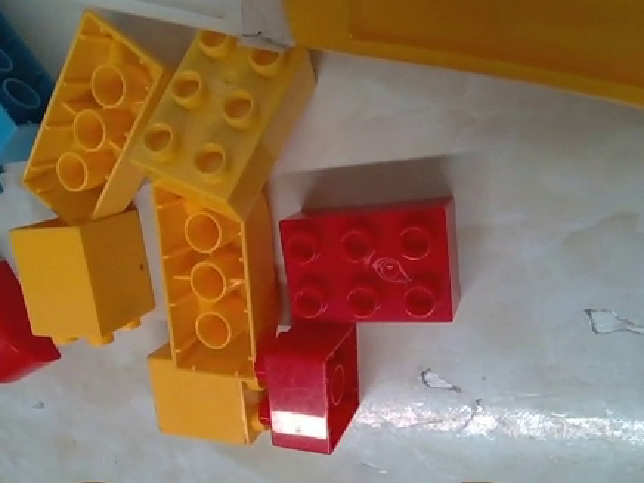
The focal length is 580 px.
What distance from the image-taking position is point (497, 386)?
180mm

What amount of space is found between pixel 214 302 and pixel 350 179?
5.8cm

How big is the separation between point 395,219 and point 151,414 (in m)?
0.137

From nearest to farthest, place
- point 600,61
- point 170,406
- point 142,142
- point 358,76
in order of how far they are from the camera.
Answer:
point 600,61, point 142,142, point 358,76, point 170,406

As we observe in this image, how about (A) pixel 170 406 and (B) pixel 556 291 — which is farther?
(A) pixel 170 406

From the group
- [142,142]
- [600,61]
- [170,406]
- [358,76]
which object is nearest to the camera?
[600,61]

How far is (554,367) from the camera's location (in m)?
0.173

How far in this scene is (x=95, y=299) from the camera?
0.185 metres

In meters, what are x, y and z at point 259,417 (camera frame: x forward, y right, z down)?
(0.196, -0.022, 0.061)

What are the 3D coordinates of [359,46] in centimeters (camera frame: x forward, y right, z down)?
(13.7, 0.8, -4.4)

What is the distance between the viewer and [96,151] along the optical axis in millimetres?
184

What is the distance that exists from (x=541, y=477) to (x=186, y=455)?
134 millimetres

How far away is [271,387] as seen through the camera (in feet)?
0.555

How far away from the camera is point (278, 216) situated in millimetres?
191

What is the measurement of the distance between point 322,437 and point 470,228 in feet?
0.245

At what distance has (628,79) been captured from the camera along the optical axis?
4.82 inches

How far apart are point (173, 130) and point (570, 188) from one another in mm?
107

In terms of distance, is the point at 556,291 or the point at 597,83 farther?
the point at 556,291

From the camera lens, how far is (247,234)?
0.563 feet

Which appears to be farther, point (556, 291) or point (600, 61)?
point (556, 291)

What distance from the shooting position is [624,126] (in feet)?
0.507

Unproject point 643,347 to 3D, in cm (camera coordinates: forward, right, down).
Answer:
(16.4, 8.9, 3.0)

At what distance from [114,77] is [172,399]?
0.110 metres
